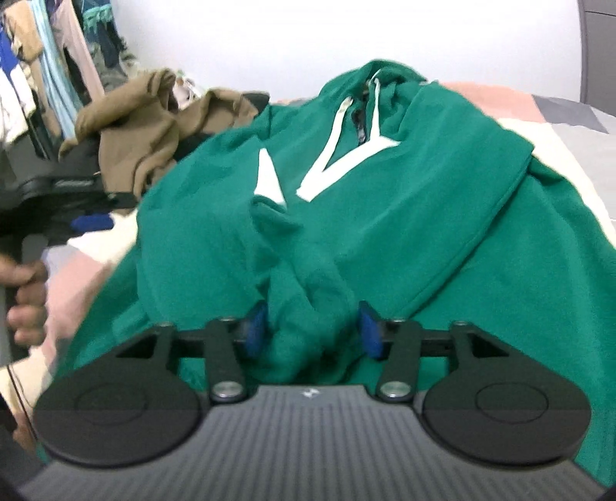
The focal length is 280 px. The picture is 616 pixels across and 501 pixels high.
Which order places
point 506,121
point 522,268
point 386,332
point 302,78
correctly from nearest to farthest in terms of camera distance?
point 386,332, point 522,268, point 506,121, point 302,78

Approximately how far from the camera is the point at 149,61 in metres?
1.53

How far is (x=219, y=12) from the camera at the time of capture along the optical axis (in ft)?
4.02

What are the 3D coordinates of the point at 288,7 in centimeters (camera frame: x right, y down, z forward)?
(-10.5, -122.5, 114.7)

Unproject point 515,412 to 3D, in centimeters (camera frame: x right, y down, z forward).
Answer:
(4.3, 3.6, 3.8)

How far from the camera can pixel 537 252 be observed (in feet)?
0.55

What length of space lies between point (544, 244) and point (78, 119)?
80.4cm

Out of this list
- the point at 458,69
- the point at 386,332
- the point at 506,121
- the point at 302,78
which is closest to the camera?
the point at 386,332

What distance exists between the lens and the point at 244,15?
1223 millimetres

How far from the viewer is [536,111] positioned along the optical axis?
13.85 inches

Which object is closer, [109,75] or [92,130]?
[92,130]

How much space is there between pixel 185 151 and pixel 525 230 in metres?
0.56

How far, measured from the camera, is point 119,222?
43.8 cm

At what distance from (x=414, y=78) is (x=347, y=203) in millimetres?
418

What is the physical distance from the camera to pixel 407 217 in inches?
8.35

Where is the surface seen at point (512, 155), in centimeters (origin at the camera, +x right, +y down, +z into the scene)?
(20.8, -8.4, 22.6)

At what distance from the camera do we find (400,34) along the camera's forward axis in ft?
3.63

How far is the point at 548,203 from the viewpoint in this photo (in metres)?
0.19

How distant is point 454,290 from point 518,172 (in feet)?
0.49

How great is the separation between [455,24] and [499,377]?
61.84 inches

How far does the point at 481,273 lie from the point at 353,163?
184 millimetres

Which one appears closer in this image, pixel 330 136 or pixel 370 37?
pixel 330 136

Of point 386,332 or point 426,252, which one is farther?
point 426,252
